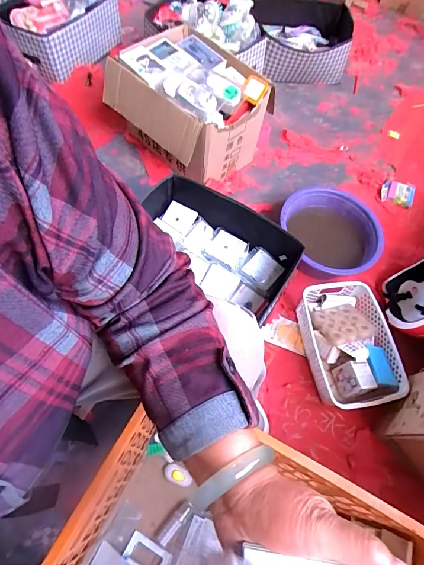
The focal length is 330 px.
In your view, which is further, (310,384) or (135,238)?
(310,384)

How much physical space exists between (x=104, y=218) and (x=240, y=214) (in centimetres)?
65.8

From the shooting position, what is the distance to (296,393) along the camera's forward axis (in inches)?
32.21

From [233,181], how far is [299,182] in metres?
0.261

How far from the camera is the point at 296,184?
1.206 meters

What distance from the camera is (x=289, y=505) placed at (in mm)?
221

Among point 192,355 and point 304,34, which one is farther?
point 304,34

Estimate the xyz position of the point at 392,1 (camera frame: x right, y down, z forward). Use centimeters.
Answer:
(95.4, -148.2, 176.7)

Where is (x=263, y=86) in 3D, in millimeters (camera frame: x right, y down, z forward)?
(146, -559, 956)

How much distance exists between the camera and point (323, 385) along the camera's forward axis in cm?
78.4

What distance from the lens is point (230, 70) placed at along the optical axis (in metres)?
1.040

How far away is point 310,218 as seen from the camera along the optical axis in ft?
3.508

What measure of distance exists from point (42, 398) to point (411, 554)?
1.810 feet

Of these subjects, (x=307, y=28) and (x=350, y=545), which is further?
(x=307, y=28)

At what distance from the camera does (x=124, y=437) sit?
0.478 meters

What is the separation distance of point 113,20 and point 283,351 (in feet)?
5.120

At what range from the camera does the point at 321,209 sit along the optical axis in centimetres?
104.2

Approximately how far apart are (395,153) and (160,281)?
1295 mm

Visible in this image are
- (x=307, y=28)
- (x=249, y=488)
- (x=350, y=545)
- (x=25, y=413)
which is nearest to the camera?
(x=350, y=545)

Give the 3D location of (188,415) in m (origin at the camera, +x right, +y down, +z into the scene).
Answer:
(-0.019, 0.106, 0.267)

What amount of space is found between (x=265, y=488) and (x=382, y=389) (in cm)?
67.7

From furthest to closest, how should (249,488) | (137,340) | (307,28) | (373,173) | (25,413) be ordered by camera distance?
(307,28) > (373,173) > (137,340) > (25,413) > (249,488)

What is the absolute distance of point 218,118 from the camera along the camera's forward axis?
0.937 m
